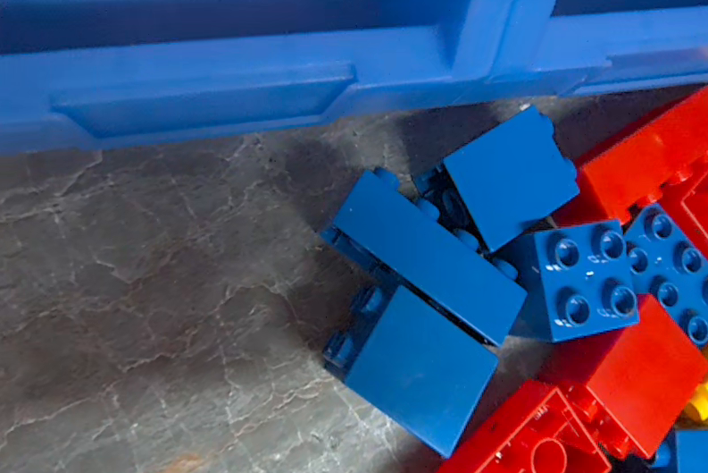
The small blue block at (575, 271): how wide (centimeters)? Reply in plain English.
From the image, the width of the small blue block at (575, 271) is estimated at 3.5 centimetres.
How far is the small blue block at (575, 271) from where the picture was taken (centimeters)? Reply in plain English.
The small blue block at (575, 271) is at a depth of 18.8 centimetres.
